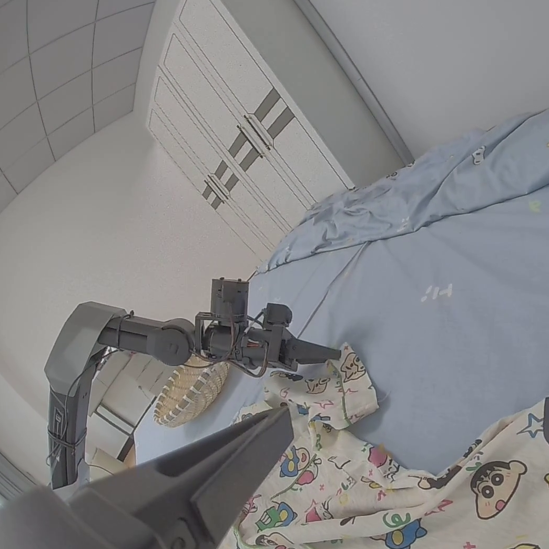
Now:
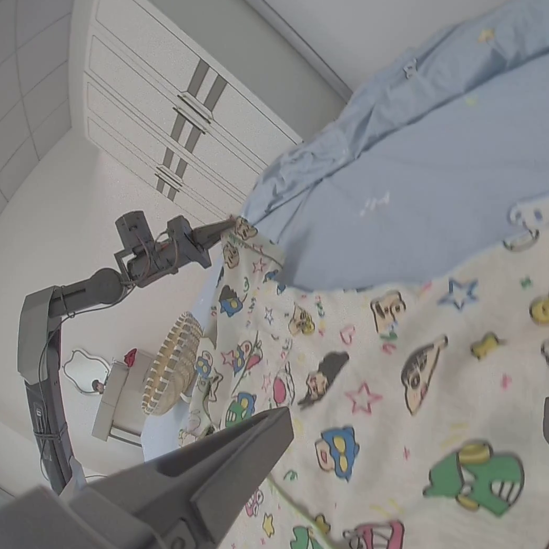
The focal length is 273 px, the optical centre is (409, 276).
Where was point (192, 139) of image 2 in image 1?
[249, 159]
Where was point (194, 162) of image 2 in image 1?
[246, 180]
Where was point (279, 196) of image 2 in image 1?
[328, 242]
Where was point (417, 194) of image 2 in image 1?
[482, 299]
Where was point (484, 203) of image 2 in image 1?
[546, 329]
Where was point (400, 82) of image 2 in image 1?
[468, 167]
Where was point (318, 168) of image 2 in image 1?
[374, 227]
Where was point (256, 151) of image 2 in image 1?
[308, 186]
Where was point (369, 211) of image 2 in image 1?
[431, 300]
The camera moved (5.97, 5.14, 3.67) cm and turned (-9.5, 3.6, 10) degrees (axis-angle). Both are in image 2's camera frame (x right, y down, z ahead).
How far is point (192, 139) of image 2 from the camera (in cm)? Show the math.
In image 1: (249, 159)
Lens distortion: too large to triangulate
Depth by eye ≈ 121.8 cm
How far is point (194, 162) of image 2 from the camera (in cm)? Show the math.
In image 1: (246, 180)
Lens distortion: too large to triangulate
Depth by eye ≈ 137.7 cm
